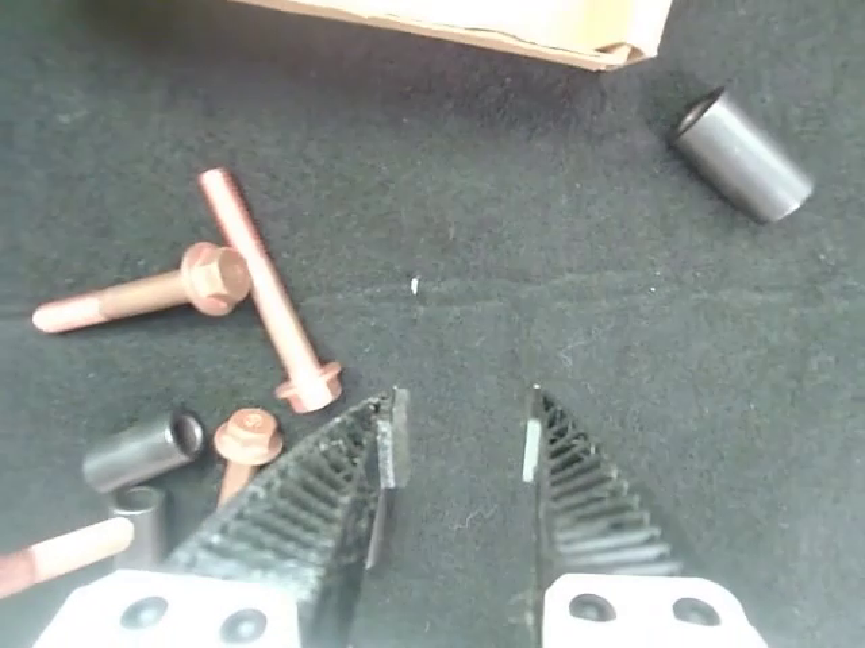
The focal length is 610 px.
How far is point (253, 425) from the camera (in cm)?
20.3
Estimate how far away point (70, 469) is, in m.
0.234
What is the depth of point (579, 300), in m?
0.188
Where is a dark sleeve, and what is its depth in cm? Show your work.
Pixel: (742, 155)
Edge pixels: (689, 109), (792, 213)
Apparent span = sqrt((792 - 689)**2 + (213 - 109)**2) = 146 px
Actual span ~ 3.9 cm
Depth = focal length * actual span / apparent span = 610 * 3.9 / 146 = 16.3 cm
